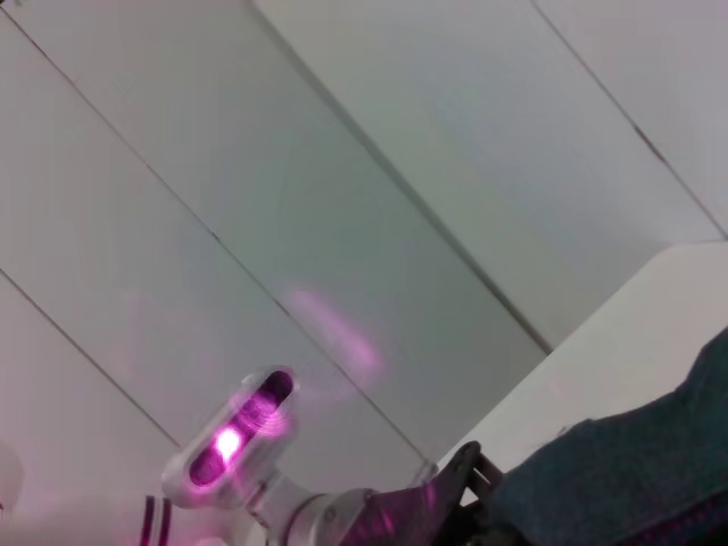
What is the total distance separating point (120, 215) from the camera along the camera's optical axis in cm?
131.9

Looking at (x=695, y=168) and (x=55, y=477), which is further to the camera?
(x=55, y=477)

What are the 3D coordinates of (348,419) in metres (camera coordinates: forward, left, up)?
(1.381, 0.046, -0.287)

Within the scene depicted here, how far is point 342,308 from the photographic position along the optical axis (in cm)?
136.8

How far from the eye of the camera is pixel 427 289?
1.378 m

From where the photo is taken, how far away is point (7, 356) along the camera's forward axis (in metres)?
1.307

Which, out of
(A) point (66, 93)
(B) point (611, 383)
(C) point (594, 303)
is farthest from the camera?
(A) point (66, 93)

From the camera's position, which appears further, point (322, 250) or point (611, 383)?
point (322, 250)

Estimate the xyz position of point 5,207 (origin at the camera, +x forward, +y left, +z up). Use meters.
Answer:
(1.297, 0.683, 0.128)

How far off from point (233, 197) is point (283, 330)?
278 millimetres

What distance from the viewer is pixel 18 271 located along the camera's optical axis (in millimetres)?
1305

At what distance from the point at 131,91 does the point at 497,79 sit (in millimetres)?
804

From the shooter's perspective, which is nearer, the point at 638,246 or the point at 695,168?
the point at 695,168

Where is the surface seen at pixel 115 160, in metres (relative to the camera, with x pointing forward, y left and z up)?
(1.313, 0.484, 0.218)

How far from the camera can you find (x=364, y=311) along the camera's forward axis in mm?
1371

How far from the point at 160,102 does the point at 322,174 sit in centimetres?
33.1

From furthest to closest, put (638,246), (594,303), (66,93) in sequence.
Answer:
1. (66,93)
2. (594,303)
3. (638,246)

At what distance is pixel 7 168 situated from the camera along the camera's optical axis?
4.245 ft

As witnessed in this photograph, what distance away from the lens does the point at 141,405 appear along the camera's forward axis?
4.388 ft

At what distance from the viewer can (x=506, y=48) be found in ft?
2.368

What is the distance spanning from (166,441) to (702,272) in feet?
3.418

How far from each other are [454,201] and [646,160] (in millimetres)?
542

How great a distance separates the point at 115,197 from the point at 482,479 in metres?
1.173
